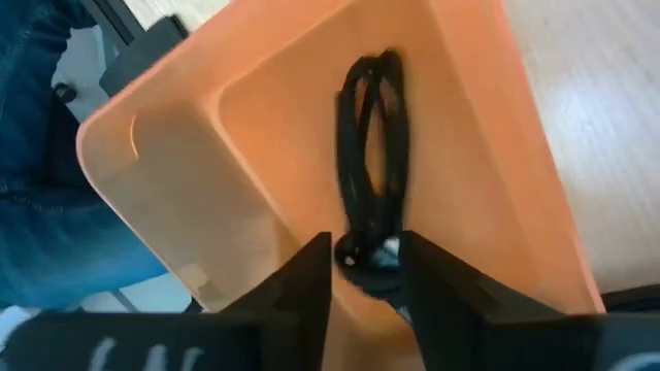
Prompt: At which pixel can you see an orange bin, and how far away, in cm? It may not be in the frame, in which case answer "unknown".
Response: (259, 155), 16.9 cm

